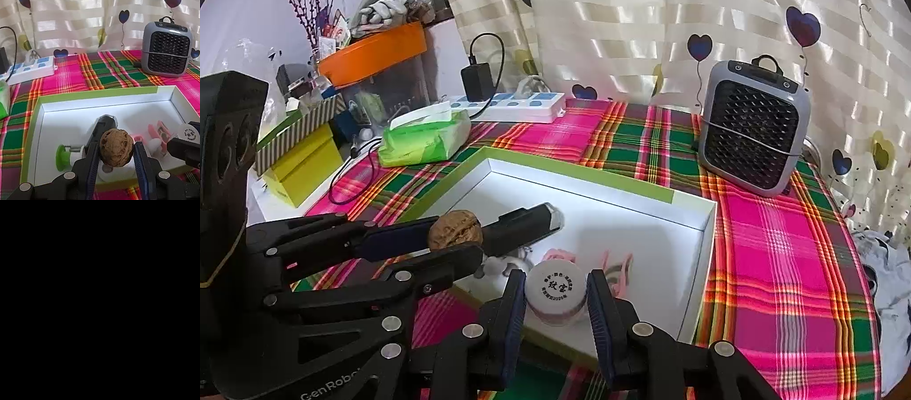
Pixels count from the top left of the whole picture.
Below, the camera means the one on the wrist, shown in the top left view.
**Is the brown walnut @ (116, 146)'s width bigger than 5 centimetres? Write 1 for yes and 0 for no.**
0

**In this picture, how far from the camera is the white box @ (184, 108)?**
Somewhere near 23.7 centimetres.

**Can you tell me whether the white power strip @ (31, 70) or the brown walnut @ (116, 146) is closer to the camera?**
The brown walnut, it seems.

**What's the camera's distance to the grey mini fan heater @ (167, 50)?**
About 30.6 centimetres from the camera.

